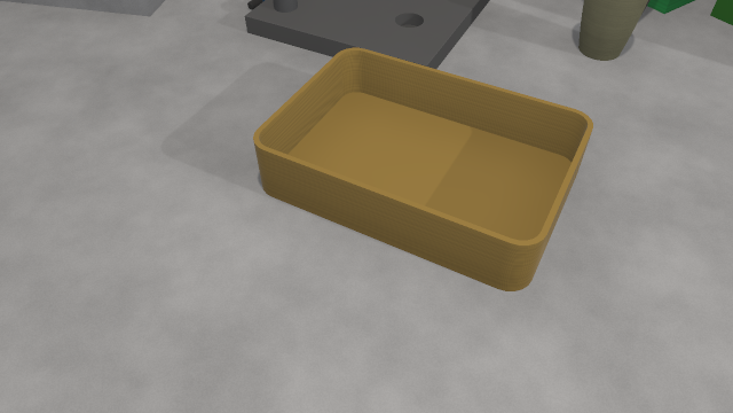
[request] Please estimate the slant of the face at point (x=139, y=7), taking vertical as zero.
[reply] approx. 0°
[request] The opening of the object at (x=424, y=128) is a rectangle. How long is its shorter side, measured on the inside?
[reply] approx. 11.5 cm
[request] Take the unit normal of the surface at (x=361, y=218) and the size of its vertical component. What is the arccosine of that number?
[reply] approx. 90°
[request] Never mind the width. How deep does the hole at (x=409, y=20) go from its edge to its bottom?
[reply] approx. 1.1 cm
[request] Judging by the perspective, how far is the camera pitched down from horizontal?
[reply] approx. 46°
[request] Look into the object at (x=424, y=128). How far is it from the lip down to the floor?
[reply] approx. 3.5 cm
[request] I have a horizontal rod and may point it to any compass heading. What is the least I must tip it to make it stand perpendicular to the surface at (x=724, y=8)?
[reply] approx. 0°
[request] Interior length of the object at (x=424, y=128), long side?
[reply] approx. 16.9 cm
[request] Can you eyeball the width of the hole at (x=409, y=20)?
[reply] approx. 2.4 cm
